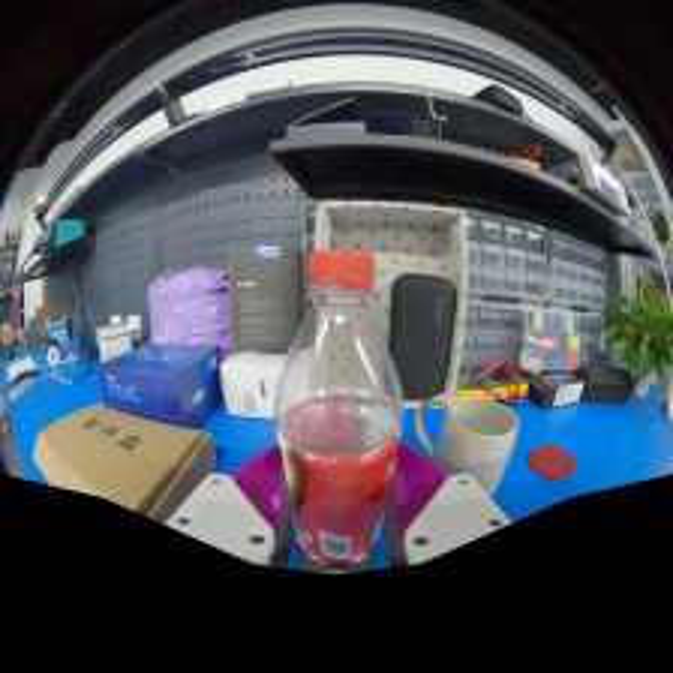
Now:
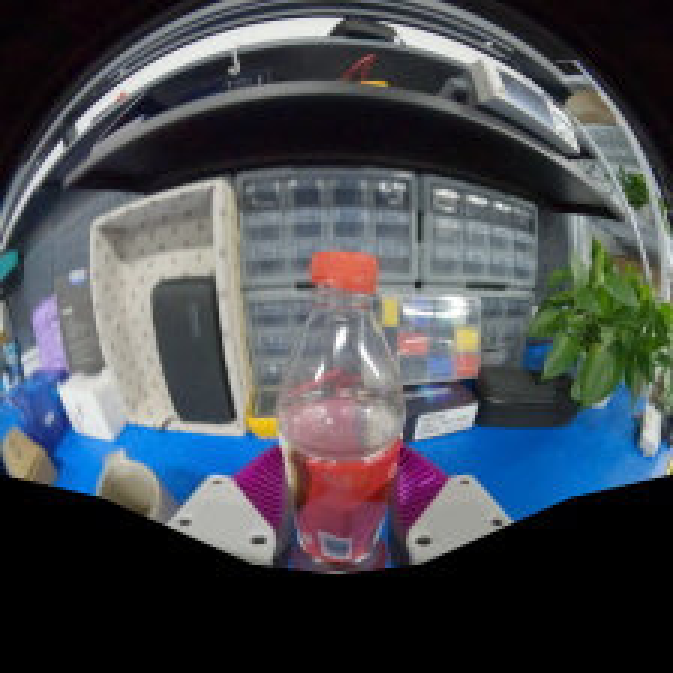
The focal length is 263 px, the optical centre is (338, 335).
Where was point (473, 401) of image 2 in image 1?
[580, 382]
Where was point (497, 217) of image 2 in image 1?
[584, 260]
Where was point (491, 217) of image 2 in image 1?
[582, 260]
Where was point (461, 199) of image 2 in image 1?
[567, 247]
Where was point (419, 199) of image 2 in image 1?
[548, 246]
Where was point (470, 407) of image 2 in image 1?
[580, 385]
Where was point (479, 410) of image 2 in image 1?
[584, 388]
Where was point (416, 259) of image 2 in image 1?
[546, 287]
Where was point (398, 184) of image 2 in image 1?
[538, 234]
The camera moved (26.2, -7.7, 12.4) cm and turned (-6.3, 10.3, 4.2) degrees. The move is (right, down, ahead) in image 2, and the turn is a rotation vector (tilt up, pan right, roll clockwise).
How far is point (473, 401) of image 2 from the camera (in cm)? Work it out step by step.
Match in image 1: (580, 382)
Lens distortion: too large to triangulate
Estimated depth ~ 34.2 cm
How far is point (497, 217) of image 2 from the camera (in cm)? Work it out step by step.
Match in image 1: (584, 260)
Lens distortion: too large to triangulate
Estimated depth ~ 37.9 cm
